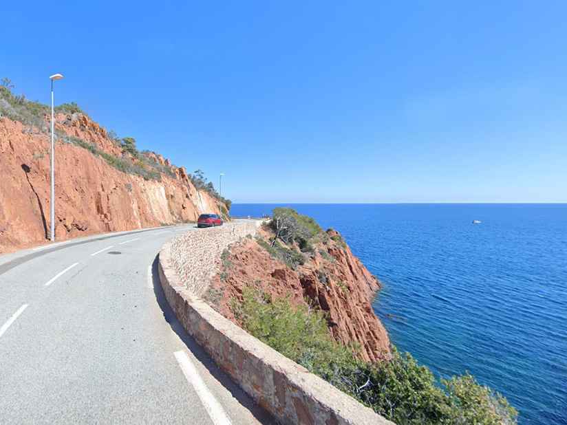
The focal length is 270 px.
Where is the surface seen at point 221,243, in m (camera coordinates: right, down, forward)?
(-3.74, 1.92, 16.59)

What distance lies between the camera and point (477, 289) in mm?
28264

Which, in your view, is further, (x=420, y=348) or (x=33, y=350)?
(x=420, y=348)

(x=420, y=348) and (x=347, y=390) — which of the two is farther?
(x=420, y=348)

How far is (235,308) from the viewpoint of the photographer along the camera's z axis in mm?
10558

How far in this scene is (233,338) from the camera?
350 centimetres

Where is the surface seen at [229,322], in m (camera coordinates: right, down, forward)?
(-0.80, 1.64, 4.07)

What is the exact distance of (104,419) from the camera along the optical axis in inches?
110

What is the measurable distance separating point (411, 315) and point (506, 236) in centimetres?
7063

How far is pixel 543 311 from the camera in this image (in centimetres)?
2274

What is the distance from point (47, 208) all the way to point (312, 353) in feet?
61.5

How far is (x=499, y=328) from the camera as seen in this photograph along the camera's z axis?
1979 cm

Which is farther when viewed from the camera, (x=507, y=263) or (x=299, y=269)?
(x=507, y=263)

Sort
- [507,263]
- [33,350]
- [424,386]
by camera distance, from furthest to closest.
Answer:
[507,263]
[424,386]
[33,350]

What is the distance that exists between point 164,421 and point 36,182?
20328mm

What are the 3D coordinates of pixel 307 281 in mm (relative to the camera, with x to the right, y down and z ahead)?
(1669, 4846, 18924)

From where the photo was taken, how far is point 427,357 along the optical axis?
1651 cm

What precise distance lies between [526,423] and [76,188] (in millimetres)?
28895

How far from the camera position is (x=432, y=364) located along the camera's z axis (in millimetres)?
15628

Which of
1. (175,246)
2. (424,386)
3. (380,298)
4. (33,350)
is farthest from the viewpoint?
(380,298)

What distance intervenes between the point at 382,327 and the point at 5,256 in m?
22.2

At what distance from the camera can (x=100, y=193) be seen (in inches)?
839

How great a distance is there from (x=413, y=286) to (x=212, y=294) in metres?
25.4
